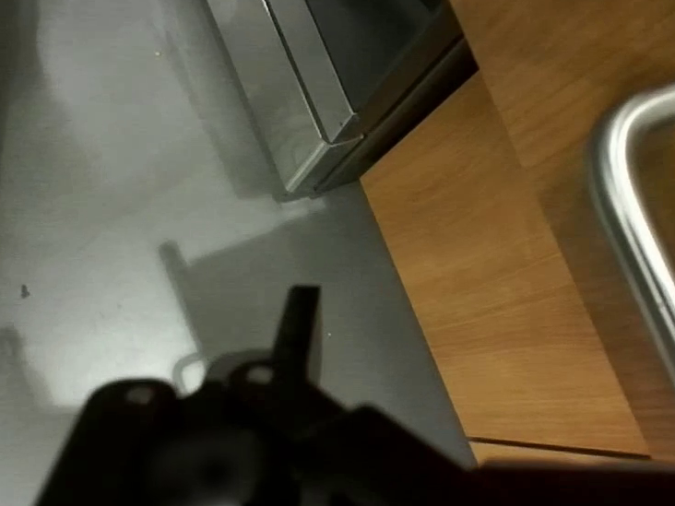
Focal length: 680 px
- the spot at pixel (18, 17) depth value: 90cm
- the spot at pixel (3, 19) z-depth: 90cm
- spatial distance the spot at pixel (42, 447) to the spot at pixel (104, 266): 22cm
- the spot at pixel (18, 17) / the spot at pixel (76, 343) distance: 43cm
